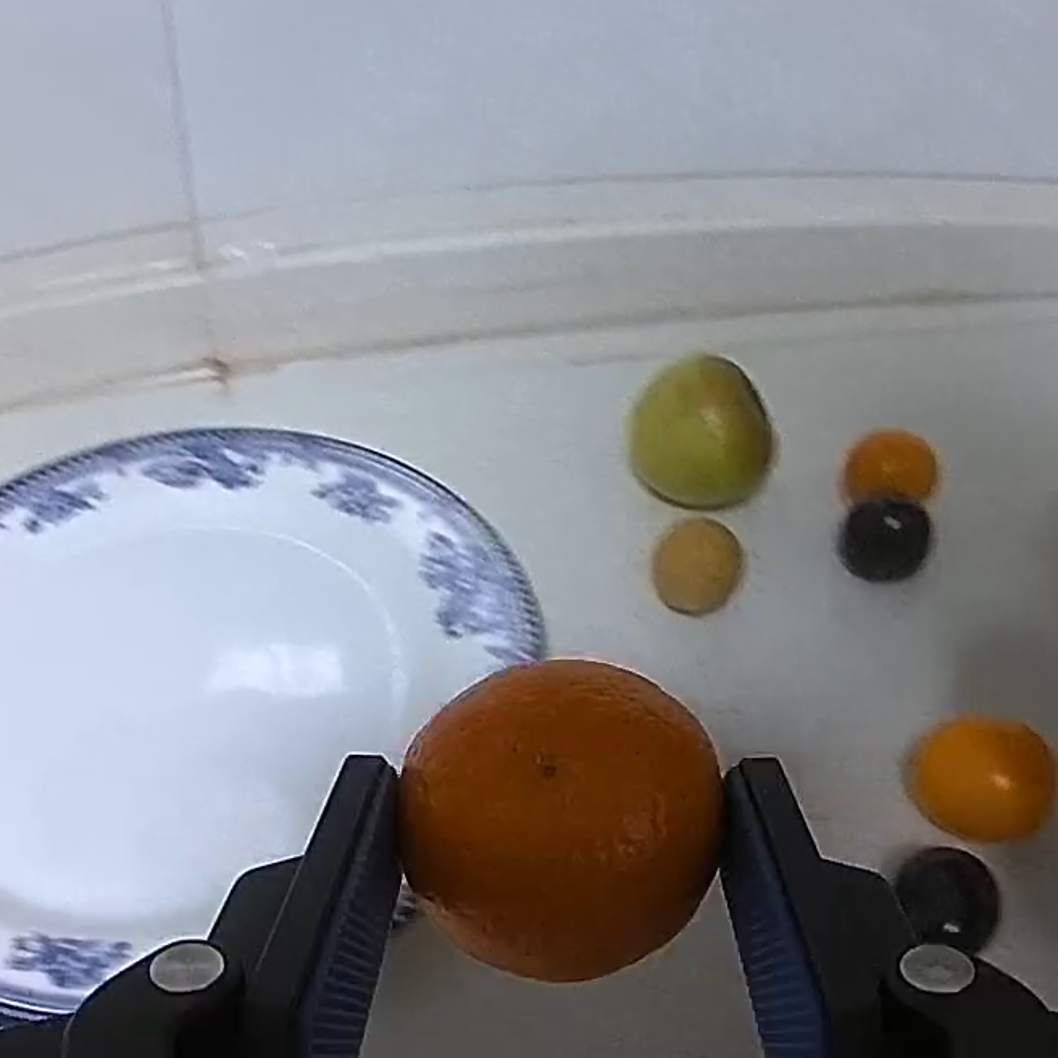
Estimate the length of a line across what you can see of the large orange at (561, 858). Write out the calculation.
Physical size ≈ 3.8 cm
Opposite edges: (561, 658), (561, 983)
Apparent size = 983 − 658 = 325 px
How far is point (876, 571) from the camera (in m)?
0.30
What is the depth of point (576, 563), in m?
0.31
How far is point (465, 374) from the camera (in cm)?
39.4
